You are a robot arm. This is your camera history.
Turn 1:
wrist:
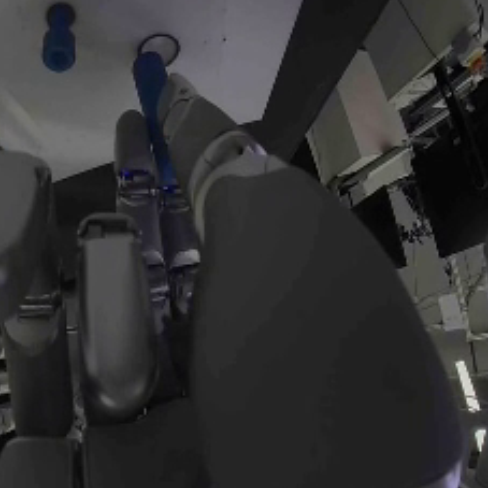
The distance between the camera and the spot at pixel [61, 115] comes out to 14.2 cm.
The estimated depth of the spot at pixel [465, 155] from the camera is 85.9 cm.
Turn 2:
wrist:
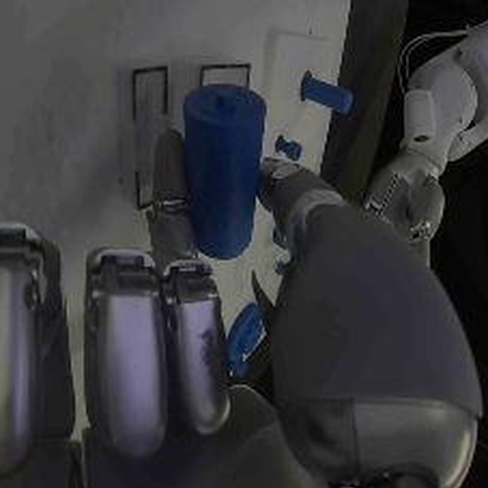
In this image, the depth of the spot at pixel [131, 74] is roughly 10.8 cm.
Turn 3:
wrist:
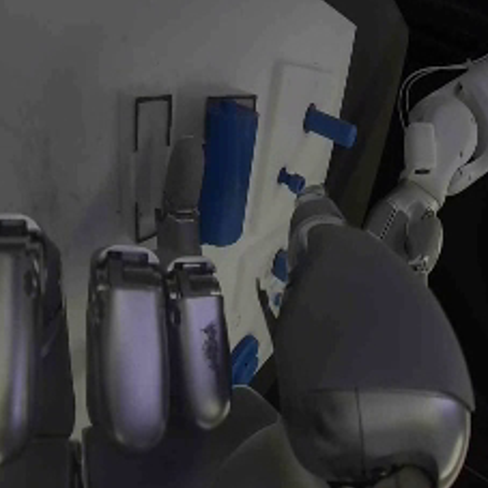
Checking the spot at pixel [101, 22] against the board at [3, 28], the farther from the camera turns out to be the spot at pixel [101, 22].
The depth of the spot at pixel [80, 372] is 13.2 cm.
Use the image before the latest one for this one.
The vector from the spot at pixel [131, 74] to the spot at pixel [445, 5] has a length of 140.0 cm.
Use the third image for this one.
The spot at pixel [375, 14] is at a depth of 32.4 cm.
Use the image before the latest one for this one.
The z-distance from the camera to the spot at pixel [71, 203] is 11.8 cm.
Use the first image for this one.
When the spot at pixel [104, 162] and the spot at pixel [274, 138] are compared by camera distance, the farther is the spot at pixel [274, 138].
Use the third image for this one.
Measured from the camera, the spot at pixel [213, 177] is 14.4 cm away.
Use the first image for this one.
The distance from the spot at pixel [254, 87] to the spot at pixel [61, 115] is 13.4 cm.
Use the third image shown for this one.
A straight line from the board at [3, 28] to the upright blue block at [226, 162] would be 10.6 cm long.
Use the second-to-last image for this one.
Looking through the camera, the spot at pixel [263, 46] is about 18.4 cm away.
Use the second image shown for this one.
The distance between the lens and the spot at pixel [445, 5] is 88.7 cm.
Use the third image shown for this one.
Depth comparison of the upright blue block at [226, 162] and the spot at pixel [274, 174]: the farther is the spot at pixel [274, 174].
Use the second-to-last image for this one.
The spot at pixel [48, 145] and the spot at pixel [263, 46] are 14.9 cm apart.
